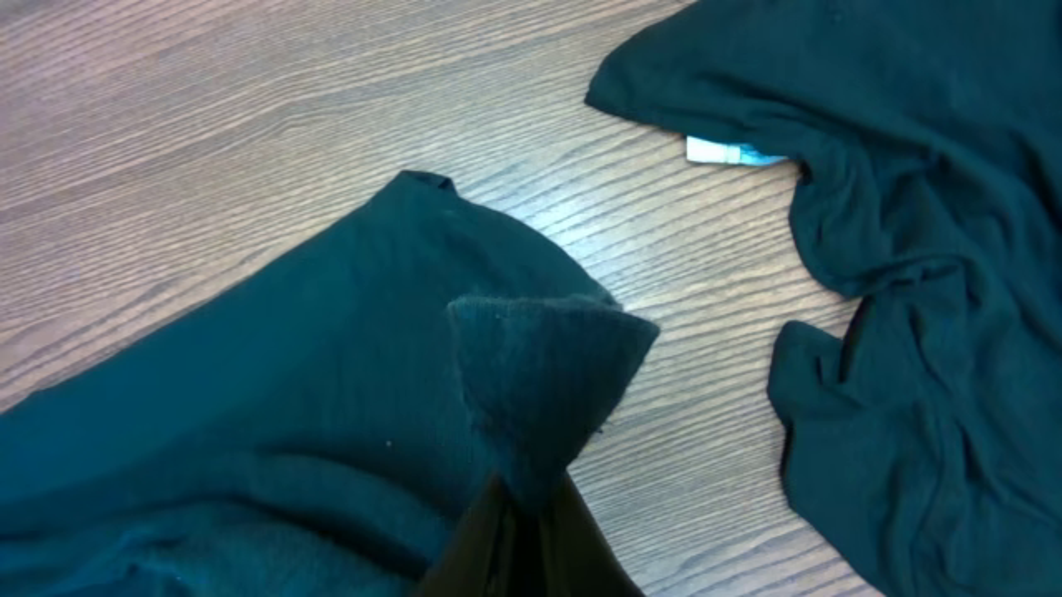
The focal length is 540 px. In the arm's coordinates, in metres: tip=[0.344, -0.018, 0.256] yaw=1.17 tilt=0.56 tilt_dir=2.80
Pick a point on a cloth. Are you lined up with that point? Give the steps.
Cloth: pixel (898, 92)
Going straight down, the gripper lands at: (542, 401)
Gap right in the picture ~ 0.226 m
Gap up in the picture ~ 0.196 m
Picture right, in the arm's axes = (cos(yaw), sin(yaw)) = (cos(1.17), sin(1.17)) = (0.390, 0.921)
Picture up, in the arm's axes = (-sin(yaw), cos(yaw)) = (-0.921, 0.390)
Move = gap right * picture right + gap up * picture up = 0.226 * (0.390, 0.921) + 0.196 * (-0.921, 0.390) = (-0.092, 0.285) m
Target = tip + move = (0.344, -0.018) + (-0.092, 0.285) = (0.252, 0.267) m
Distance to move = sqrt((-0.092)**2 + 0.285**2) = 0.299 m
Lined up (within 0.02 m)? 0.299 >= 0.02, so no
